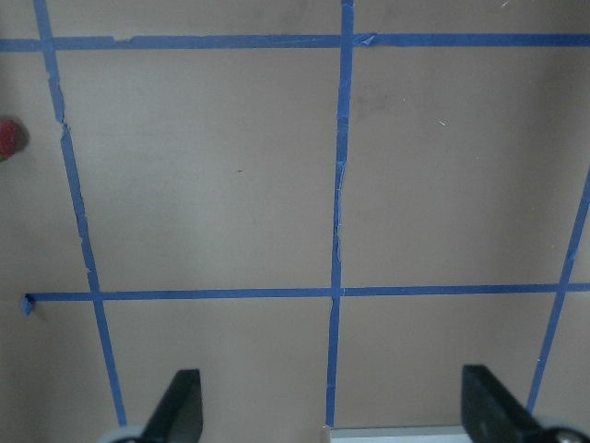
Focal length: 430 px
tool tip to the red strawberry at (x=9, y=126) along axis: 21.0 centimetres
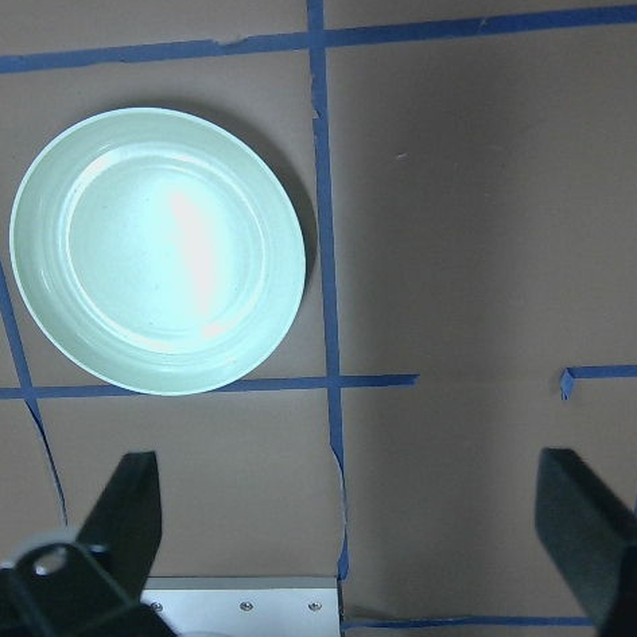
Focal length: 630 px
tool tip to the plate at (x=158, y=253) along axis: 28.0 centimetres
